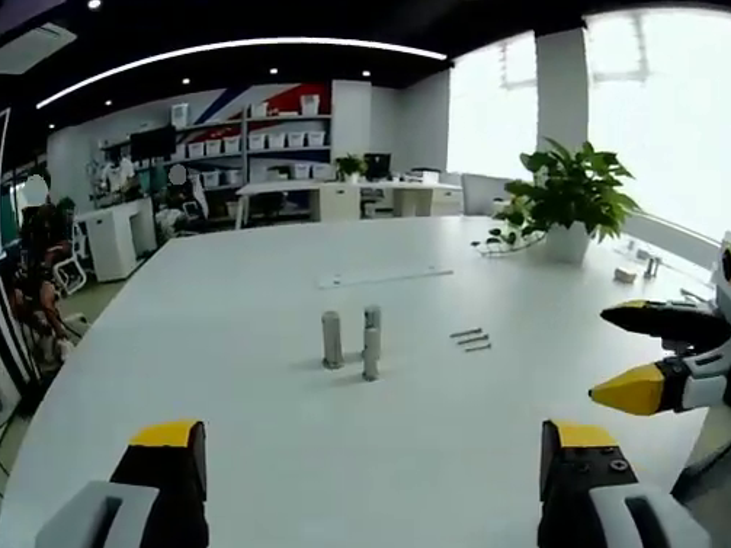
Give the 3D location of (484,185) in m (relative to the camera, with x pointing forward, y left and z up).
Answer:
(1.757, -0.734, 0.554)

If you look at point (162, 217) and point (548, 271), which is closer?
point (548, 271)

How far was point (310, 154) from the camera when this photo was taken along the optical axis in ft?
16.77

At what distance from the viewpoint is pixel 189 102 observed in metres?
4.21

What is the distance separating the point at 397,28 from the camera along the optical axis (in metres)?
3.33

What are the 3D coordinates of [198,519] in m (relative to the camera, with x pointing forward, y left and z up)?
(0.047, 0.040, -0.057)

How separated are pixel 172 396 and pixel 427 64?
18.443 feet

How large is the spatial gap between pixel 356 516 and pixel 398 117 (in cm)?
649.0

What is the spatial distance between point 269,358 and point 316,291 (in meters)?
0.20

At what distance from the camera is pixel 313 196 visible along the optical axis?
3.47 metres

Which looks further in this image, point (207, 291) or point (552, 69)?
point (552, 69)

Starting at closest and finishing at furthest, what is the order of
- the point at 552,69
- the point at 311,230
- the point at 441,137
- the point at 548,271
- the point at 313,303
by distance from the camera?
the point at 313,303 → the point at 548,271 → the point at 311,230 → the point at 552,69 → the point at 441,137

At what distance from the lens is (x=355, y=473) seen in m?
0.21

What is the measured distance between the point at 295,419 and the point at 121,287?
3183 mm

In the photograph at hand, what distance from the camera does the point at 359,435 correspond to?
0.25 m

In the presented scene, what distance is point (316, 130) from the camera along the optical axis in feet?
16.64

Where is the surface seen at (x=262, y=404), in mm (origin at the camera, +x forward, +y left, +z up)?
(279, 104, -131)

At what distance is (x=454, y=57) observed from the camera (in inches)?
144.65

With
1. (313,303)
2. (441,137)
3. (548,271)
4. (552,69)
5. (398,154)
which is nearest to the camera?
(313,303)

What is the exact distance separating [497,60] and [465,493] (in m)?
4.29

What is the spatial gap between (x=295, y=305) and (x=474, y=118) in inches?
163.72

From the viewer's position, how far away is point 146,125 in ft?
12.91

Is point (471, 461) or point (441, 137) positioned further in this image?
point (441, 137)
